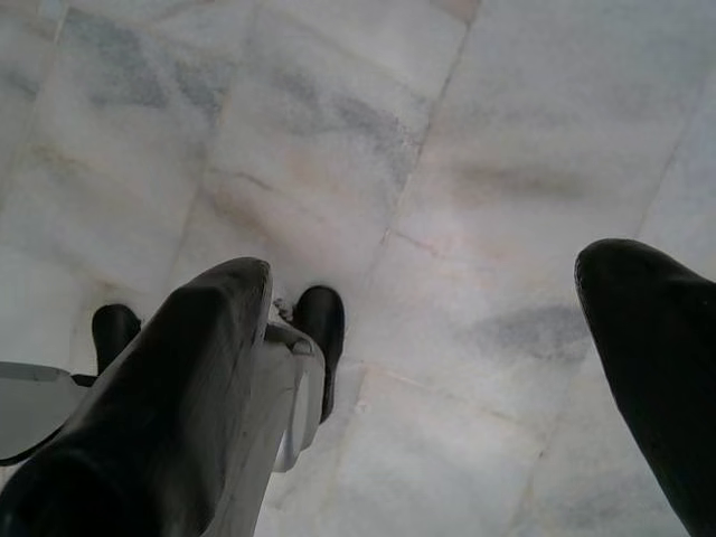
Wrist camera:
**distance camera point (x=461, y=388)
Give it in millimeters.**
Around 636 mm.

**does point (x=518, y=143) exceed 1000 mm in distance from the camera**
Nope.

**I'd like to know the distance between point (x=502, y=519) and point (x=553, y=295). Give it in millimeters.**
Around 328 mm.

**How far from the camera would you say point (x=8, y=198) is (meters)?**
Around 0.653 m.

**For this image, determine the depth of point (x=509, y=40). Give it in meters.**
Around 0.609 m.

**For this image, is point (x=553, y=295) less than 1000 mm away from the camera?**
Yep.

